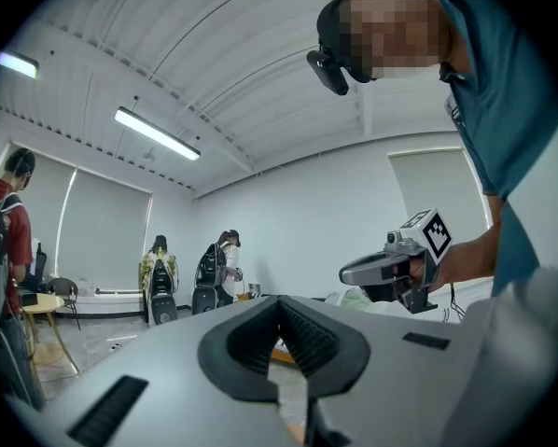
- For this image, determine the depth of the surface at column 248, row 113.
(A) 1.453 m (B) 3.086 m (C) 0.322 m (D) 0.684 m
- (A) 1.453 m
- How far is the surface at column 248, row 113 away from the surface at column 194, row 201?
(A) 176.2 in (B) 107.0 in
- (B) 107.0 in
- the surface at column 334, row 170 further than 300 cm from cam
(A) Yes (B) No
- (B) No
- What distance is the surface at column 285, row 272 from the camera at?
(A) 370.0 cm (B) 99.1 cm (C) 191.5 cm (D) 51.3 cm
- (C) 191.5 cm
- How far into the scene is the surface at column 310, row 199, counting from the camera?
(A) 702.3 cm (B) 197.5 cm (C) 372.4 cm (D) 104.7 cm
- (B) 197.5 cm
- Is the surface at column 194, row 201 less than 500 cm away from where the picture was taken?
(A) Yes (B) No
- (A) Yes
